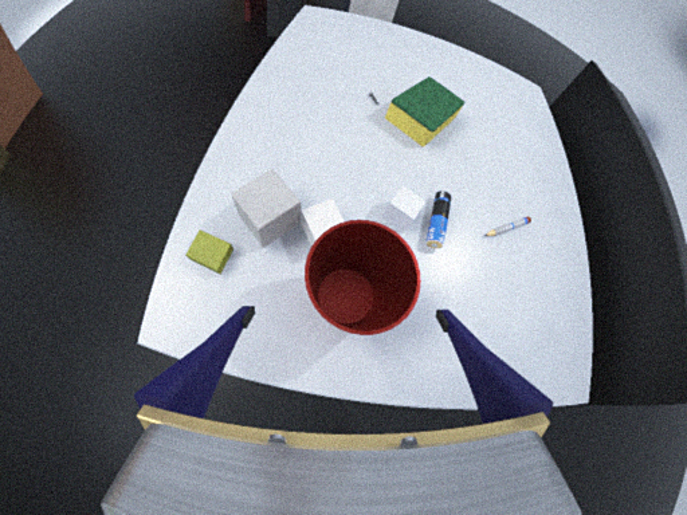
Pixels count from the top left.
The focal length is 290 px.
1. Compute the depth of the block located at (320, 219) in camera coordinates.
The distance from the camera to the block located at (320, 219) is 28.2 cm.
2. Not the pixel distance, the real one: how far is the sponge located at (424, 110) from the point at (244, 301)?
distance from the sponge located at (424, 110) to the point at (244, 301) is roughly 32.6 cm
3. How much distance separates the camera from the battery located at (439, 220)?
By my estimate, the battery located at (439, 220) is 31.7 cm from the camera.
